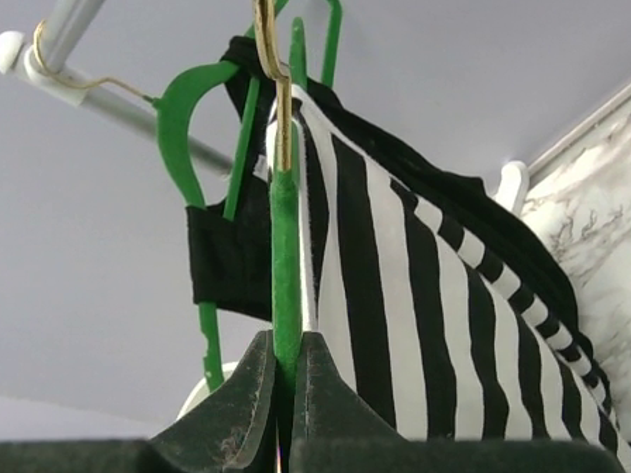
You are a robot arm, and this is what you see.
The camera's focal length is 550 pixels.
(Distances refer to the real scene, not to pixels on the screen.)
[INFO] the spot at (166,241) to the spot at (226,430) straight line: 680 millimetres
[INFO] the spot at (226,430) depth from viewpoint: 82 millimetres
[INFO] direct distance the spot at (396,155)–the spot at (75,375): 700 millimetres
[INFO] closest between the spot at (380,435) and the spot at (396,155): the spot at (380,435)
[INFO] the spot at (217,172) z-depth: 476 millimetres
[INFO] closer to camera (the spot at (110,256) vs the spot at (75,375)): the spot at (110,256)
[INFO] camera range to the spot at (166,241): 737 millimetres
